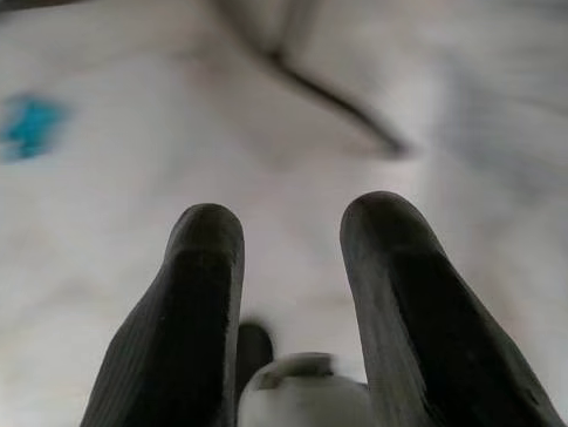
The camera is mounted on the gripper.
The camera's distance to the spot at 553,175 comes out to 74.6 centimetres.
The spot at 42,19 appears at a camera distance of 67.1 centimetres.
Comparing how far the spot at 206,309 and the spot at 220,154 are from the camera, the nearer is the spot at 206,309.
